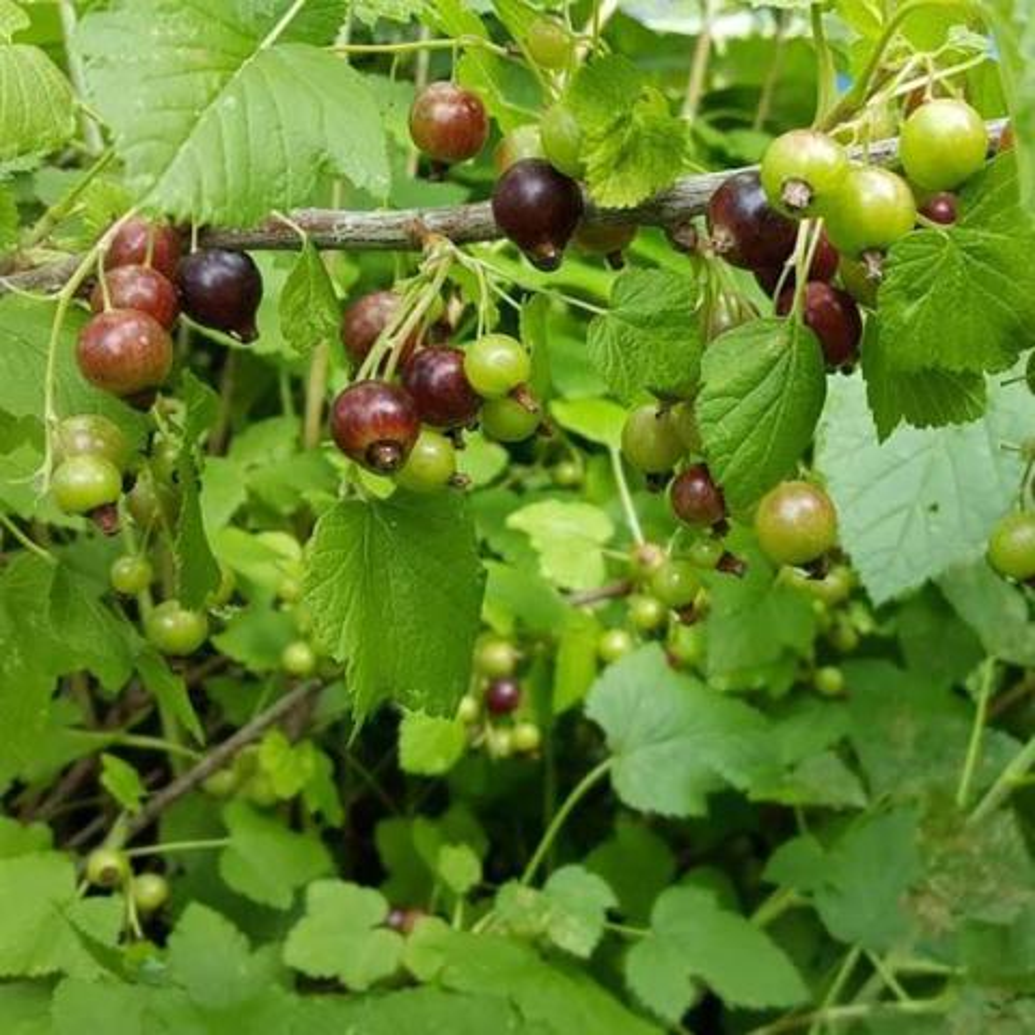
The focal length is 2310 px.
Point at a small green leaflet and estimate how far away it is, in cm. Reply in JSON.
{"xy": [397, 598], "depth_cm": 29.1}
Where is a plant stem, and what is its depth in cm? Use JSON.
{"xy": [563, 816], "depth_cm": 47.3}
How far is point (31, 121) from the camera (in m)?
0.263
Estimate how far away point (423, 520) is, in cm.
29.1
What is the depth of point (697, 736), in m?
0.457
